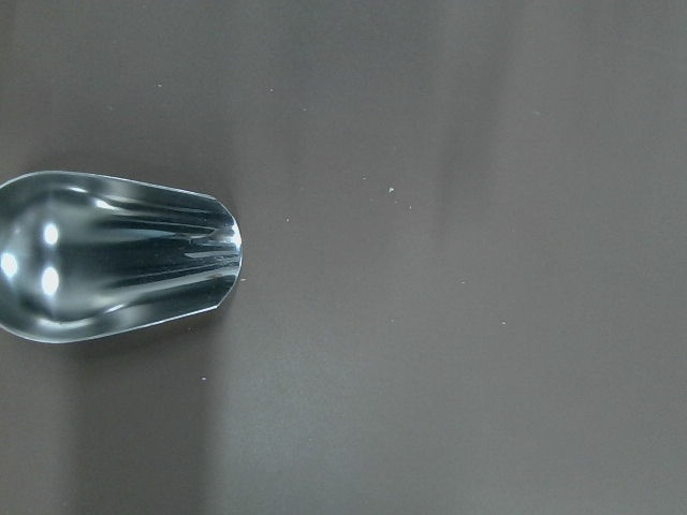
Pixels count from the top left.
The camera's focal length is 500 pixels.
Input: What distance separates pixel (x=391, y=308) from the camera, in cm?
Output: around 33.5 cm
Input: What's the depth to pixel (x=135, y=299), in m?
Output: around 0.303 m
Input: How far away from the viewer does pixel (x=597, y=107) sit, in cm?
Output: around 33.2 cm
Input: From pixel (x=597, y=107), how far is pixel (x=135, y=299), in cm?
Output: around 32.4 cm
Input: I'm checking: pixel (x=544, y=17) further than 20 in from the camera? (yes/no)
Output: no
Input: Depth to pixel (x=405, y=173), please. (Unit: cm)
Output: around 32.7 cm
